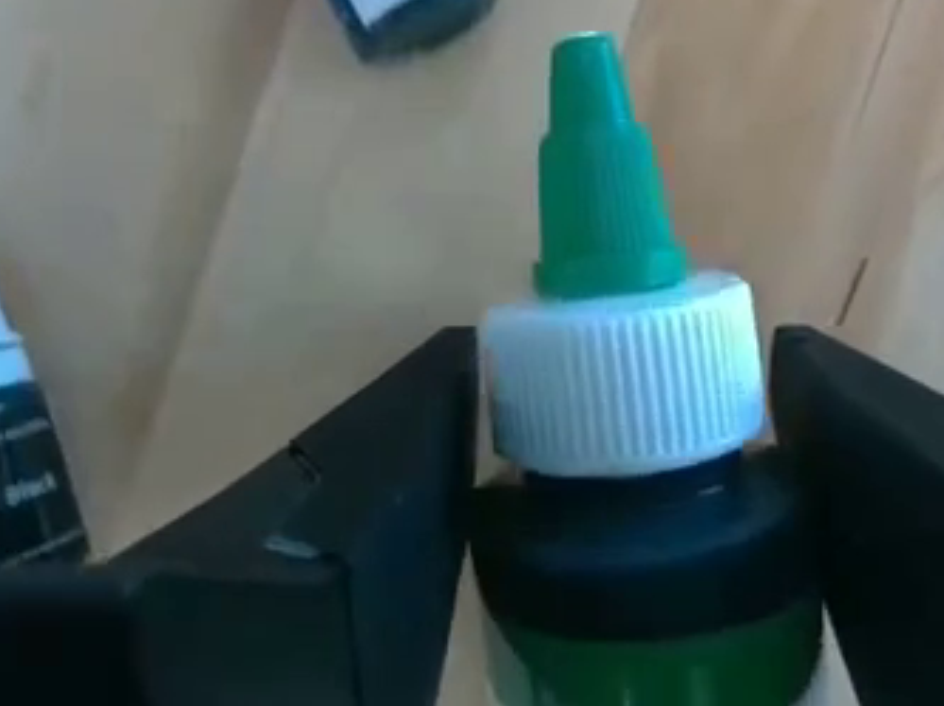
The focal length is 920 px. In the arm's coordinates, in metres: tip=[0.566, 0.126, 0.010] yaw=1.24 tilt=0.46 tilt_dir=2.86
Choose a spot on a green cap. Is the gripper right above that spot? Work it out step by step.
Green cap: at (613, 253)
Where the gripper would land: (647, 379)
Gap right in the picture: about -0.005 m
Gap up in the picture: about 0.013 m
Picture right, in the arm's axes = (cos(yaw), sin(yaw)) = (cos(1.24), sin(1.24)) = (0.325, 0.946)
Picture up, in the arm's axes = (-sin(yaw), cos(yaw)) = (-0.946, 0.325)
Move = gap right * picture right + gap up * picture up = -0.005 * (0.325, 0.946) + 0.013 * (-0.946, 0.325) = (-0.014, -0.001) m
Goal = tip + move = (0.566, 0.126) + (-0.014, -0.001) = (0.552, 0.125) m
Distance to move = sqrt((-0.014)^2 + (-0.001)^2) = 0.014 m
Lined up (within 0.02 m)? 0.014 < 0.02, so yes
